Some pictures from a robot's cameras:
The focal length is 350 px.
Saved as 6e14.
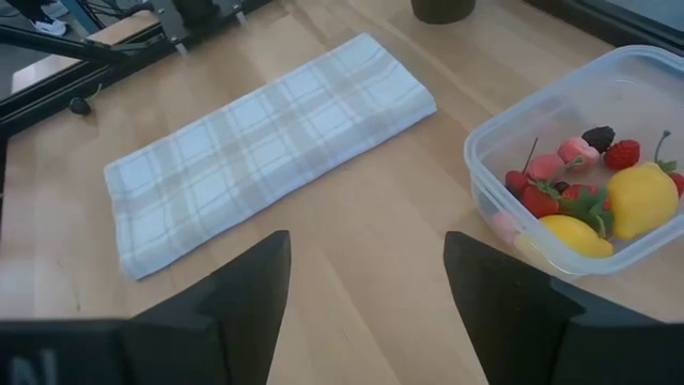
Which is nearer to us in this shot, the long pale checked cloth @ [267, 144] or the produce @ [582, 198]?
The produce sits closer.
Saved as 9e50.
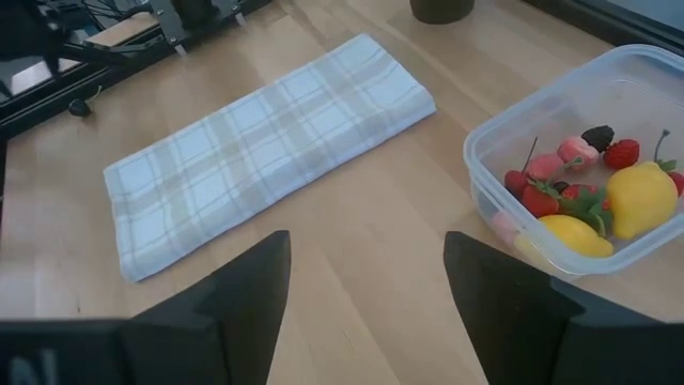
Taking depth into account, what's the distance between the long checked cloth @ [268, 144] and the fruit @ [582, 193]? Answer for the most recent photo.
The distance is about 29.5 cm.
